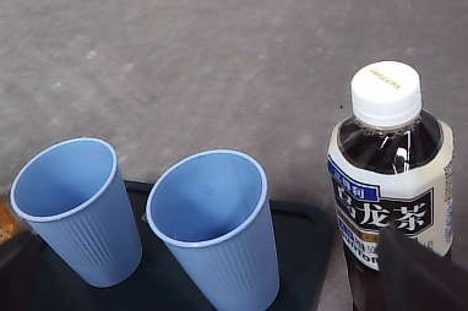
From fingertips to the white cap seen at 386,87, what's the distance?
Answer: 156 millimetres
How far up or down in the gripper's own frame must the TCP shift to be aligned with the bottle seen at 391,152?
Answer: down by 38 millimetres
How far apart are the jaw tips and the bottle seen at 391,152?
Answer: 159 millimetres
